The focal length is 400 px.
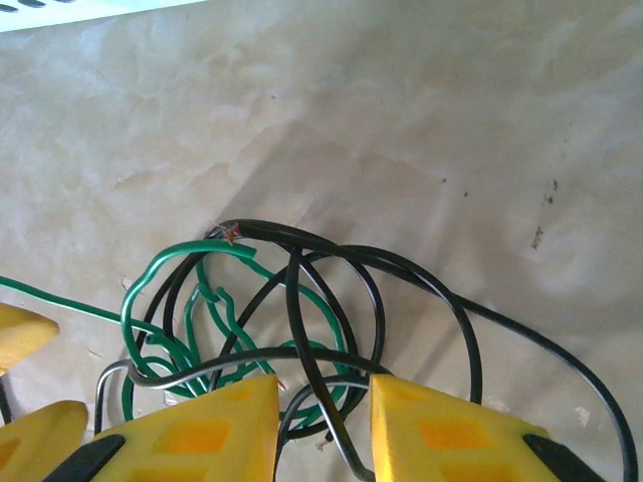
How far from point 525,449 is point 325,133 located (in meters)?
0.11

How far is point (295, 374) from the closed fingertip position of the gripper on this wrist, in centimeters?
6.2

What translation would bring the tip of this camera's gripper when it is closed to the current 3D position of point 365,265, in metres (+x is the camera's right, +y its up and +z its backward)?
(0.015, 0.028, -0.046)

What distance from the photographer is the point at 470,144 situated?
0.405 ft

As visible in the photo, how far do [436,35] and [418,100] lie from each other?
0.02 meters

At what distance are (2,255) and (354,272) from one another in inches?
7.34

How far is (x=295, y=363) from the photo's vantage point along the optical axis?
15.3 centimetres

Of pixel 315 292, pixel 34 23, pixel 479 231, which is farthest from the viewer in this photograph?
pixel 34 23

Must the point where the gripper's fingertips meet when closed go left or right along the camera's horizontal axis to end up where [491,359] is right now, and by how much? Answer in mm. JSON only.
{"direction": "right", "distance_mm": 55}

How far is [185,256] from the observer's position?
0.537ft

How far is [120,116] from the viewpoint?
0.548 ft

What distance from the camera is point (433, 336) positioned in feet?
0.44

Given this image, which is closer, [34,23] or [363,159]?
[363,159]

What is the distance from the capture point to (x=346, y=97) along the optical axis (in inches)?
5.30

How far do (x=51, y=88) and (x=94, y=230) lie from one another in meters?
0.07

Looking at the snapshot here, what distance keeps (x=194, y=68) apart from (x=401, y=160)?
8.9 cm

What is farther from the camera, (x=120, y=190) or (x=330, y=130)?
(x=120, y=190)

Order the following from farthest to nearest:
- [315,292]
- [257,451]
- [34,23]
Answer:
[34,23], [315,292], [257,451]

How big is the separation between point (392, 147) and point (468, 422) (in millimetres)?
89

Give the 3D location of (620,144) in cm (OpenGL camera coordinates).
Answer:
(8.5, 2.9, -11.1)

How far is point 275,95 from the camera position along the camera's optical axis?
0.14m

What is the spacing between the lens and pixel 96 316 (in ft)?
0.61

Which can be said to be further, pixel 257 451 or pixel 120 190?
pixel 120 190

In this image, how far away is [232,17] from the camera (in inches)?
5.70

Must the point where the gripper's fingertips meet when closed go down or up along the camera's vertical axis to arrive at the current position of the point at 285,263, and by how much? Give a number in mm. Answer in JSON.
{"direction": "up", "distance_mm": 28}

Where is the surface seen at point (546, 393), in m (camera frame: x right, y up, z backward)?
(0.071, -0.047, -0.124)

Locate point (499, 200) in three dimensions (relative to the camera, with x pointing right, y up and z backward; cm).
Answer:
(5.5, 1.4, -12.3)
